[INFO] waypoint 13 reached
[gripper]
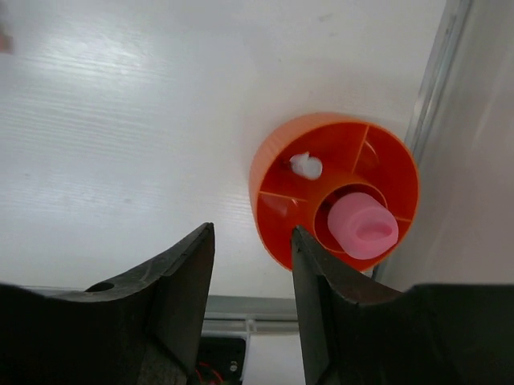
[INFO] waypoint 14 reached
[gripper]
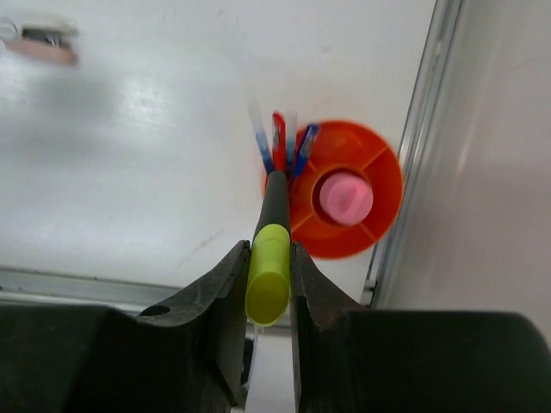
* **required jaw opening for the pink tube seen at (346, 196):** 4.8 centimeters
